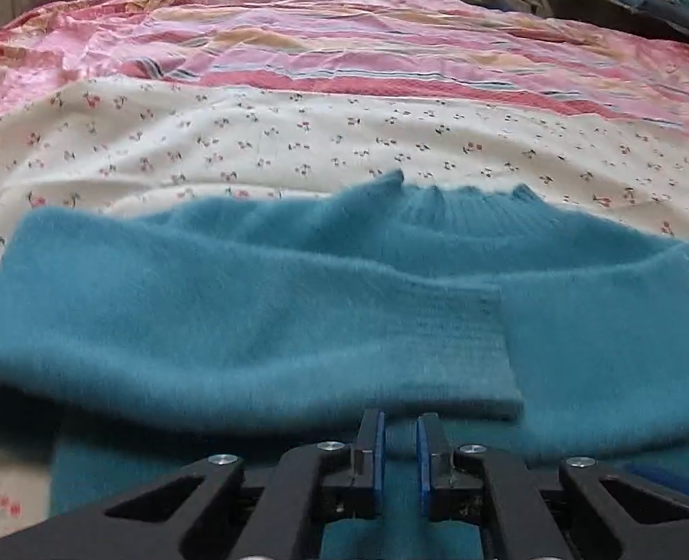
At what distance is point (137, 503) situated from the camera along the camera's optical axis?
77 millimetres

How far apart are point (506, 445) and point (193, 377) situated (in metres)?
0.131

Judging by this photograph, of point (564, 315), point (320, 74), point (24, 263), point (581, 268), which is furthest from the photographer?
point (320, 74)

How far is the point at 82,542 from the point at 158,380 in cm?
13.0

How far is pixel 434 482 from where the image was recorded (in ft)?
0.322

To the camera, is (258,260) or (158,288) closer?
(158,288)

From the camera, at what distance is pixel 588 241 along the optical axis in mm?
319

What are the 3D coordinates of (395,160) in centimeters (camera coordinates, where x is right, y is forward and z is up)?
(4.1, 41.0, 10.1)

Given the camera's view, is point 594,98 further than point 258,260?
Yes

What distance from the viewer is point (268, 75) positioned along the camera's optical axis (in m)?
0.528

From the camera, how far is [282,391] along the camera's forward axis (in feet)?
0.616

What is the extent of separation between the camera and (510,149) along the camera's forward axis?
0.431 metres

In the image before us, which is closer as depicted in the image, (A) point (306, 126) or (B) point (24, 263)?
(B) point (24, 263)

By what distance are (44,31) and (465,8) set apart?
32.31 inches

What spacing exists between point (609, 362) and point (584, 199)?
0.716ft

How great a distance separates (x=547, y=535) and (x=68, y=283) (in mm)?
223

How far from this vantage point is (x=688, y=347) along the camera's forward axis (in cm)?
24.0

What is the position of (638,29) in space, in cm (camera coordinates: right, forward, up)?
(85.5, 117.4, 78.1)

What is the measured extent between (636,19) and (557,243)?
4.414 ft

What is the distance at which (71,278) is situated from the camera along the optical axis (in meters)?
0.215

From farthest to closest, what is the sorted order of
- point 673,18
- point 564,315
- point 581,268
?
1. point 673,18
2. point 581,268
3. point 564,315

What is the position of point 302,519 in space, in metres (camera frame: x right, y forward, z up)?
(-0.007, 0.073, -0.038)

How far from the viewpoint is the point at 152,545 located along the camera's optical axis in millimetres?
62
